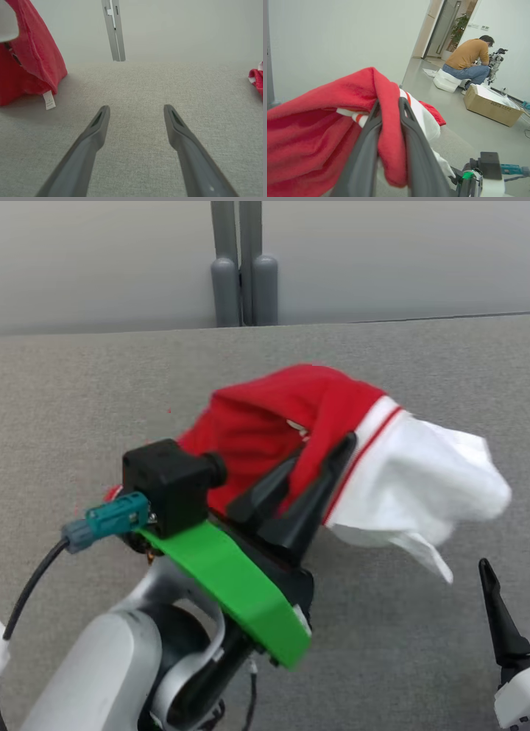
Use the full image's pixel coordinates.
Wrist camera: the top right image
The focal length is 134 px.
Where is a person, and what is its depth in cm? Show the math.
Pixel: (469, 59)
Opposite edges: (460, 45), (486, 77)
Span in the image = sqrt((486 - 460)**2 + (77 - 45)**2) = 41 px
Actual span ~ 62.6 cm
Depth = focal length * actual span / span in the image = 134 * 62.6 / 41 = 204.6 cm
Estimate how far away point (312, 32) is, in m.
0.594
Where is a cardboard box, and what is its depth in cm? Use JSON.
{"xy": [489, 110], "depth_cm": 166.3}
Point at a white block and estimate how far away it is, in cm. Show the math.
Pixel: (444, 82)
Opposite edges: (435, 75), (456, 87)
Span in the image = sqrt((456 - 435)**2 + (87 - 75)**2) = 24 px
Actual span ~ 39.3 cm
Depth = focal length * actual span / span in the image = 134 * 39.3 / 24 = 219.4 cm
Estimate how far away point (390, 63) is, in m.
1.052
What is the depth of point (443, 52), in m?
4.721
